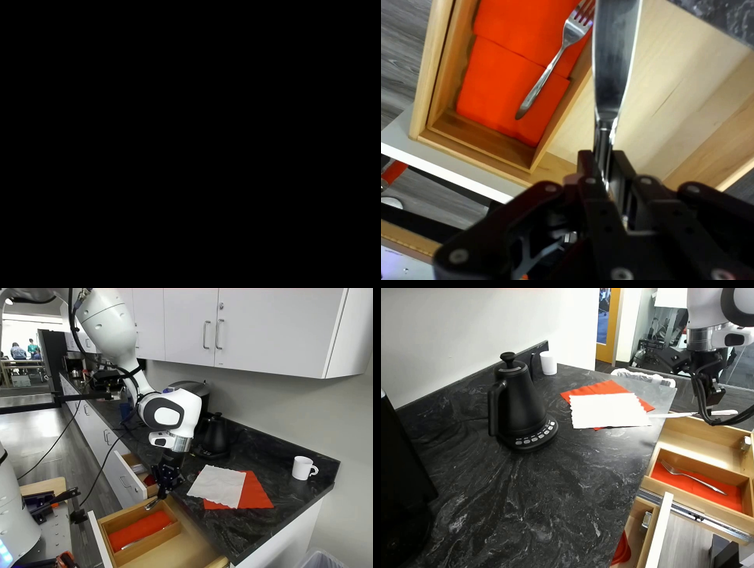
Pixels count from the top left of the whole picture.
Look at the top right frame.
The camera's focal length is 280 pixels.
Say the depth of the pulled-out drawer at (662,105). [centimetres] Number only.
38.8
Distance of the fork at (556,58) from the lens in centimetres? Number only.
34.6
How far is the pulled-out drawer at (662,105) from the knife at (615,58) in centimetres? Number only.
25.9
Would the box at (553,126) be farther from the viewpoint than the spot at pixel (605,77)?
Yep.
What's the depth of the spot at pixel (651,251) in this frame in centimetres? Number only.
9.0
